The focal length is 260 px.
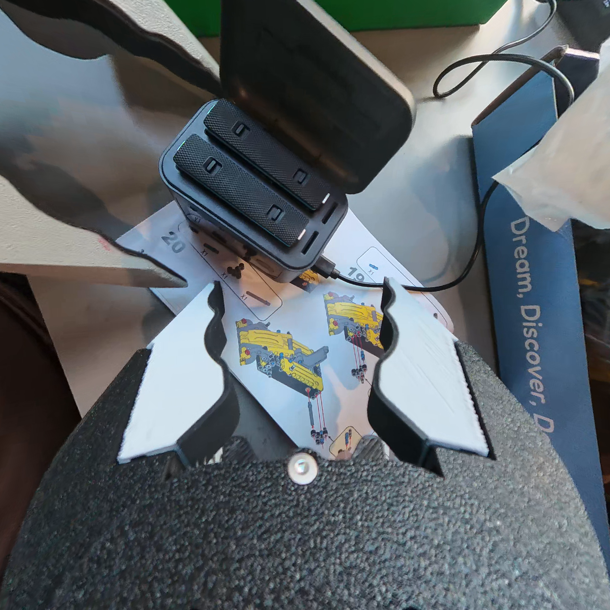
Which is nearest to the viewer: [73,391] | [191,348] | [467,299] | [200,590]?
[200,590]

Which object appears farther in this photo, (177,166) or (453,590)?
(177,166)

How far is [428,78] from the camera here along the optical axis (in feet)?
0.642

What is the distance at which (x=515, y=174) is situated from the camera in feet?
0.407

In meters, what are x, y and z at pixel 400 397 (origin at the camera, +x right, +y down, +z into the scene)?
(0.027, 0.026, 0.071)

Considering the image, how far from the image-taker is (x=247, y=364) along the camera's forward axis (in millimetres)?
151

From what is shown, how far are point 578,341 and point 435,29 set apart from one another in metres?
0.247

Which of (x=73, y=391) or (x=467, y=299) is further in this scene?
(x=467, y=299)

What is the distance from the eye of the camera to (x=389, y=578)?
0.128 ft

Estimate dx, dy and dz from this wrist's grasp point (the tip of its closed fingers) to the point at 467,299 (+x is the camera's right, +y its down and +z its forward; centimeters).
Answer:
(12.5, 1.0, 4.3)

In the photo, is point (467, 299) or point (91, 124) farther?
point (467, 299)

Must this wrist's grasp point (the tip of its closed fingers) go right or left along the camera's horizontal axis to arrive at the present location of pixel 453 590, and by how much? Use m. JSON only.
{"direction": "right", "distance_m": 0.022}

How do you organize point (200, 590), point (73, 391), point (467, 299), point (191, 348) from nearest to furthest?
point (200, 590) < point (191, 348) < point (73, 391) < point (467, 299)

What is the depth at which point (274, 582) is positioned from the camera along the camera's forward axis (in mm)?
38

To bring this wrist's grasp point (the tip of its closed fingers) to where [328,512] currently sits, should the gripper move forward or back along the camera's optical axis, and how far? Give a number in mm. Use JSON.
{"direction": "back", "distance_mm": 107}

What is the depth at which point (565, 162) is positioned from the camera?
10.8cm

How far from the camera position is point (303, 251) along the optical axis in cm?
11.5

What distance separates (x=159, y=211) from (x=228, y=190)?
2.79 inches

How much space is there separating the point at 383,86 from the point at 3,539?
270 mm

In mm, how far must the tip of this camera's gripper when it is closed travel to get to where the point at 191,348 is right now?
82

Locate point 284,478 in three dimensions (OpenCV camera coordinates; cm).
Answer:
(-0.4, 3.4, 5.0)

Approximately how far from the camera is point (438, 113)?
197 mm

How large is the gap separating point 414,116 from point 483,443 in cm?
10.0

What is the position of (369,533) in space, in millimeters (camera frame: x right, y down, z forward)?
(11, 39, 43)

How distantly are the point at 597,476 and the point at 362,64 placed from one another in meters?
0.233

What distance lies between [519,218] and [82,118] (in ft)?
0.887

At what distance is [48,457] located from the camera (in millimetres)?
152
